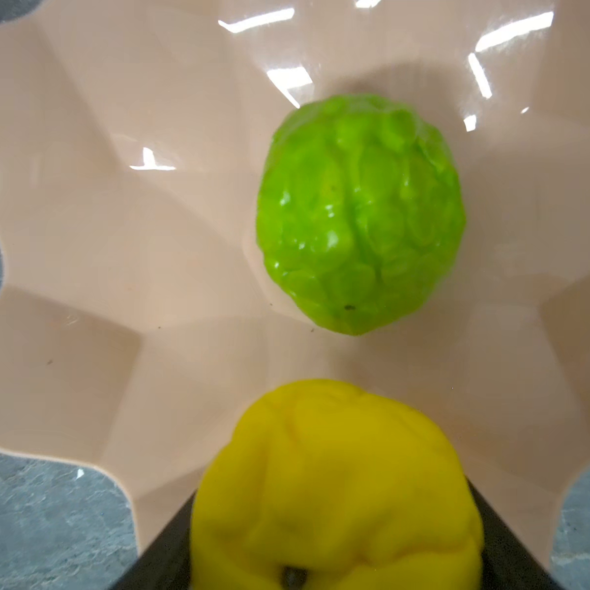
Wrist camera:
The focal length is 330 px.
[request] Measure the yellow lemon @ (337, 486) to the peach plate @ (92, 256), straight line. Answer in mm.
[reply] 133 mm.
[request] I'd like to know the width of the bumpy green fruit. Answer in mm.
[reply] 66 mm.
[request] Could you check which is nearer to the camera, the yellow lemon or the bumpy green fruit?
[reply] The yellow lemon.
